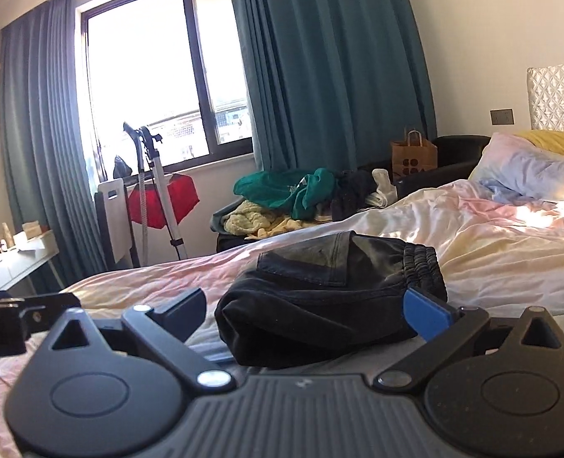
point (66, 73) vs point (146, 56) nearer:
point (66, 73)
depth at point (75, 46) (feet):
5
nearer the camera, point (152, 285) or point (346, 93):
point (152, 285)
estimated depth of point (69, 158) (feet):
5
